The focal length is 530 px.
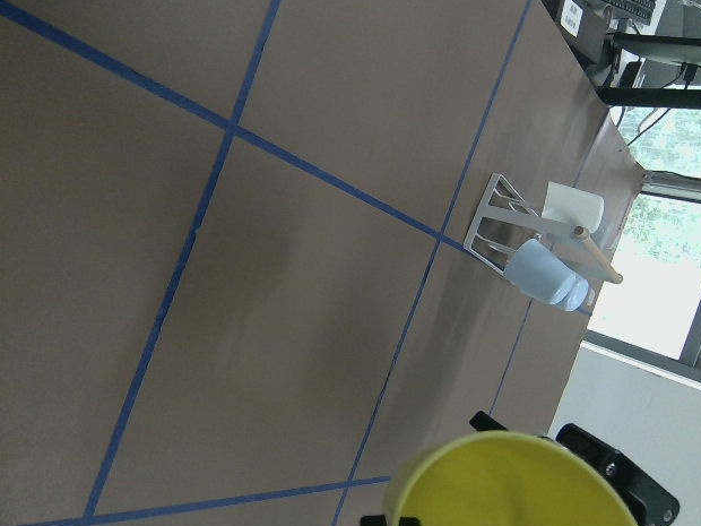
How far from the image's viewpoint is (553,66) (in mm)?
894

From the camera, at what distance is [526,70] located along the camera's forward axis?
83.6cm

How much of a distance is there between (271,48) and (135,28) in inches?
5.19

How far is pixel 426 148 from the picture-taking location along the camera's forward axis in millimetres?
709

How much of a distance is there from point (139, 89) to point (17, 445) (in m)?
0.308

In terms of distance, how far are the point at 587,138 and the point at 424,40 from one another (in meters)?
0.577

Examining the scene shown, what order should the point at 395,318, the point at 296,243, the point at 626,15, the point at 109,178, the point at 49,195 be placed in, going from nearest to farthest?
the point at 49,195, the point at 109,178, the point at 296,243, the point at 395,318, the point at 626,15

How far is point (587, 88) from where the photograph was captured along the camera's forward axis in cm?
100.9

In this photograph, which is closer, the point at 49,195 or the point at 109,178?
the point at 49,195

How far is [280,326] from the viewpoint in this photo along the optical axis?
607 mm

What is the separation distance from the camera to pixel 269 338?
599 mm

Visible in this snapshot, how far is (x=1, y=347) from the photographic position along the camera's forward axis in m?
0.404

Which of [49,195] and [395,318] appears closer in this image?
[49,195]

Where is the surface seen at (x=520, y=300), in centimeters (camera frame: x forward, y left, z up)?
(104.7, -33.9, -7.4)

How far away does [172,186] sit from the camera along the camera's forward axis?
46.8 centimetres

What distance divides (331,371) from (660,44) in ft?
2.657

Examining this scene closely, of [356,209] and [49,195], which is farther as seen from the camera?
[356,209]

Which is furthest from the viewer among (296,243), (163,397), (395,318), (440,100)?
(395,318)

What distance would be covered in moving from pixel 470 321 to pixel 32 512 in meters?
0.689

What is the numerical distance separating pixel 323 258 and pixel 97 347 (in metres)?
0.265

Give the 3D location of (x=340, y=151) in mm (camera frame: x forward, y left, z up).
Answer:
(600, 11, 128)

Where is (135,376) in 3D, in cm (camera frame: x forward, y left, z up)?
(49.1, 20.1, -10.6)

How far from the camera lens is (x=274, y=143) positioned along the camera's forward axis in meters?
0.533
